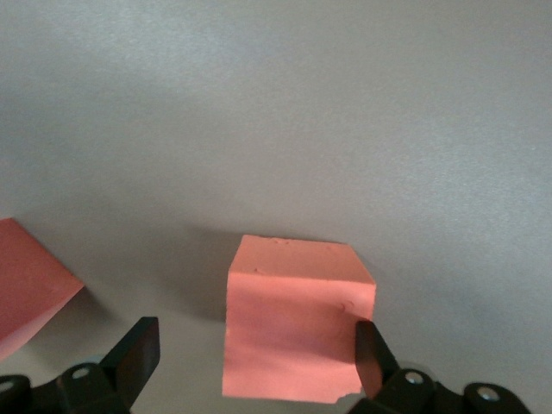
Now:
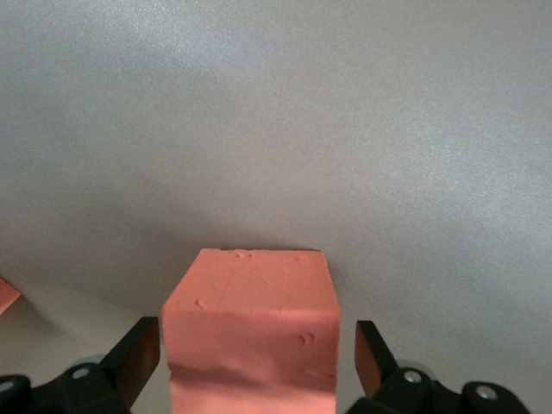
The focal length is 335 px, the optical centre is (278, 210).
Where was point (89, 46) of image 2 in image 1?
[154, 73]
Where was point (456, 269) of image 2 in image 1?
[467, 261]
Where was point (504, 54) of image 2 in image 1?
[501, 75]
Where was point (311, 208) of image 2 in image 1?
[339, 207]
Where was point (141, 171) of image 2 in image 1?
[192, 176]
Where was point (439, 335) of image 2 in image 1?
[454, 322]
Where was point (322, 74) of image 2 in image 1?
[347, 94]
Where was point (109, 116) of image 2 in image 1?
[167, 130]
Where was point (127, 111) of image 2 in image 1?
[183, 126]
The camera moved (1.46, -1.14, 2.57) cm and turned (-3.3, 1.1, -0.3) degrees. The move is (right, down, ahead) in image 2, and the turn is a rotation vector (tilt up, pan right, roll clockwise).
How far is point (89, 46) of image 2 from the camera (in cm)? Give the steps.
In image 1: (154, 73)
Lens distortion: small
Without the rotation = (154, 73) rotated by (3.3, -1.1, 0.3) degrees = (144, 48)
Parallax in x = 144 - 89 = 55 px
Pixels from centre = 144 - 278 = -134 px
Depth = (focal length × move right - pixels from centre × move ahead) / parallax = (335 × 1.46 - (-134) × 2.57) / 55 = (489.1 - (-344.38)) / 55 = 833.48 / 55 = 15.2 cm
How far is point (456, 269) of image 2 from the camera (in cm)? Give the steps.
In image 1: (467, 261)
Lens distortion: small
Without the rotation = (467, 261) rotated by (3.3, -1.1, 0.3) degrees = (457, 242)
Parallax in y = 242 - 269 = -27 px
Pixels from centre = 242 - 210 = 32 px
Depth = (focal length × move down - pixels from centre × move ahead) / parallax = (335 × (-1.14) - 32 × 2.57) / (-27) = (-381.9 - 82.24) / (-27) = -464.14 / (-27) = 17.2 cm
